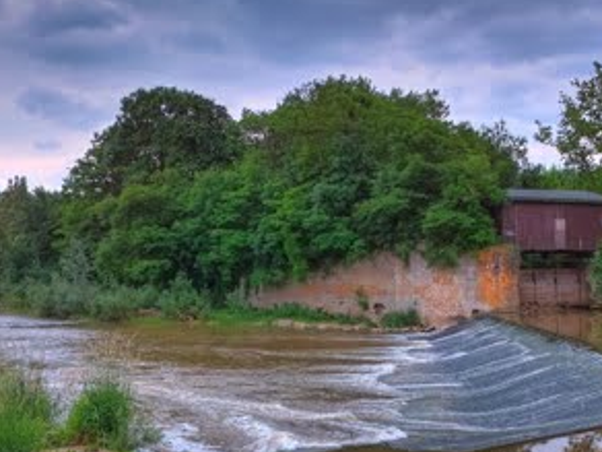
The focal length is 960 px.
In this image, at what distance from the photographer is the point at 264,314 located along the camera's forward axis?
89.6 feet

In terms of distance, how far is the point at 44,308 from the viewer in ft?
102

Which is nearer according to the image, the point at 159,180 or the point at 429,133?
the point at 429,133

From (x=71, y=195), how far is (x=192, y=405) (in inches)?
1211

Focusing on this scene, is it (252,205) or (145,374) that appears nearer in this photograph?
(145,374)

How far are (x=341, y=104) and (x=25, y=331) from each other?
40.6 ft

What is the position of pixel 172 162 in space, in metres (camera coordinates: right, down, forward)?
(-5.11, -2.50, 38.02)

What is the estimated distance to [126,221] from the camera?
31.9 metres

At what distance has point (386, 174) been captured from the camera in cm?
2685

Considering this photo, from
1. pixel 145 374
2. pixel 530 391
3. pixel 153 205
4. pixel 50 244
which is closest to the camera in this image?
pixel 530 391

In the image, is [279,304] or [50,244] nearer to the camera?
[279,304]

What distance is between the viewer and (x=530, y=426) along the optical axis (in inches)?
395

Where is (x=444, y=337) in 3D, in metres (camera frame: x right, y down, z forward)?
(3.13, 2.45, 20.87)

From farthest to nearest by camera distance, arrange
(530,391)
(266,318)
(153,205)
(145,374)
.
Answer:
(153,205) → (266,318) → (145,374) → (530,391)

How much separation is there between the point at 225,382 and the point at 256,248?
15143 millimetres

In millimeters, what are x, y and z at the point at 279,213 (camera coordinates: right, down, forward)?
(-644, -346, 28308)

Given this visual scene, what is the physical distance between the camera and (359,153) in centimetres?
2789

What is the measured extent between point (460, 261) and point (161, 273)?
1006 cm

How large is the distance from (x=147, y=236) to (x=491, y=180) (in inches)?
442

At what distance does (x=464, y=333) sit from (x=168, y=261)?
12.9 metres

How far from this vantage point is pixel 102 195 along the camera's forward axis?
39.9 meters

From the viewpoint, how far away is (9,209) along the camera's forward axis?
42125 mm

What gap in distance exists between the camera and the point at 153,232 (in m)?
30.9
